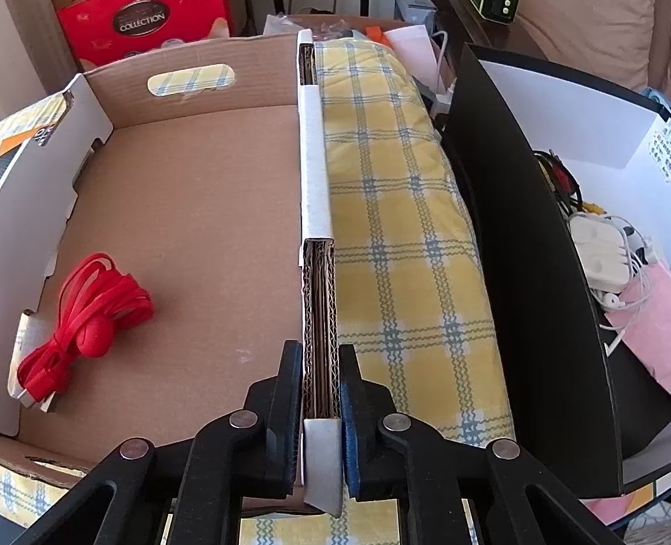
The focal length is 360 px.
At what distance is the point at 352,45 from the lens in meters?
0.297

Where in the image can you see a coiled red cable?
(95, 303)

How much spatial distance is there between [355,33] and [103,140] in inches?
21.95

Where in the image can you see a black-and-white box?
(614,222)

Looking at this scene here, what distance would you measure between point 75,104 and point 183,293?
0.169 m

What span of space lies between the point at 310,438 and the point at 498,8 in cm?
59.4

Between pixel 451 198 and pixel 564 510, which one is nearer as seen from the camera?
pixel 564 510

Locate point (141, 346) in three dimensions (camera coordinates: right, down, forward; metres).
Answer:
(-0.093, 0.037, 0.151)

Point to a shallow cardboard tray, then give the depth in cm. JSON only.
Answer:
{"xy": [198, 198], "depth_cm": 19.7}

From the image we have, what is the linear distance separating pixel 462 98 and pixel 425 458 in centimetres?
29.6

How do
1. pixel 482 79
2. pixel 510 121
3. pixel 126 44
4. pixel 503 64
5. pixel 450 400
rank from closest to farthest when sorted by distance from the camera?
pixel 450 400 < pixel 510 121 < pixel 482 79 < pixel 503 64 < pixel 126 44

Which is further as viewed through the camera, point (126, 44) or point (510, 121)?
point (126, 44)

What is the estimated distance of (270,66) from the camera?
0.213 metres

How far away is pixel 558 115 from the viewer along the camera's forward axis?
0.971ft

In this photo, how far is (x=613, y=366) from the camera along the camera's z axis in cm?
19.4

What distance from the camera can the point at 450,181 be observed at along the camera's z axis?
21.4 centimetres

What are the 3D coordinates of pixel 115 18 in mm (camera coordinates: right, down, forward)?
(-403, -470, 437)

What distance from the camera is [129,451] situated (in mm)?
64

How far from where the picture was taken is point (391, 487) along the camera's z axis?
2.70 inches

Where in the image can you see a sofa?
[614, 3]

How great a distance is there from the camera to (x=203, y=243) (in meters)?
0.181
